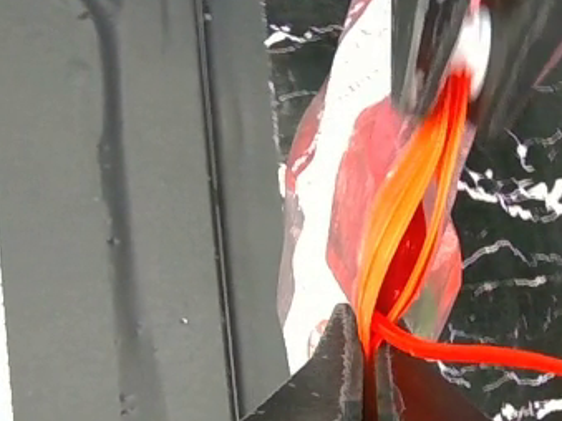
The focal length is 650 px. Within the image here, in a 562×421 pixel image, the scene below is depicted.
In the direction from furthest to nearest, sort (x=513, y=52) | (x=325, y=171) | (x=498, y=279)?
(x=498, y=279) > (x=325, y=171) > (x=513, y=52)

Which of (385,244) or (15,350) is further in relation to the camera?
(15,350)

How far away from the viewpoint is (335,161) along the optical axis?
15.5 cm

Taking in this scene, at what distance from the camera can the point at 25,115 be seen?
393 millimetres

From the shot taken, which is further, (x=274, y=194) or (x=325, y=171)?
(x=274, y=194)

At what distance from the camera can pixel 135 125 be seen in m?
0.392

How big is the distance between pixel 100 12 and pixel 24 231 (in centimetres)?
13.3

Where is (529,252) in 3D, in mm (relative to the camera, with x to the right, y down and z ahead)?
(151, 26, 377)

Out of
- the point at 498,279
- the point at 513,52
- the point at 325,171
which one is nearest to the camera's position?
the point at 513,52

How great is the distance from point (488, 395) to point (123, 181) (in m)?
0.247

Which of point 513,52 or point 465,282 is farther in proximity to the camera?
point 465,282

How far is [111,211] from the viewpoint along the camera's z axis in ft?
1.268

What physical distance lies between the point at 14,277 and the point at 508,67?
0.338 meters

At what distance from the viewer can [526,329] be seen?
37.3cm

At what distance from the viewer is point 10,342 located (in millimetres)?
381

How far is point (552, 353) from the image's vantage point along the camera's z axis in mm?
371

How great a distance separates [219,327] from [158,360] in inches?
1.51

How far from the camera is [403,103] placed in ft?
0.394

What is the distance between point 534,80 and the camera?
11.1 centimetres

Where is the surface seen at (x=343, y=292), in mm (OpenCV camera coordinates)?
(14, 18, 138)

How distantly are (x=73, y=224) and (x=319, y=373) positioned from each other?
311 millimetres

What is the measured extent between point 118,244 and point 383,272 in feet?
0.947

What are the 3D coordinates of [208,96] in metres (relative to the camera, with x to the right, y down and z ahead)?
(-0.041, -0.066, 0.395)
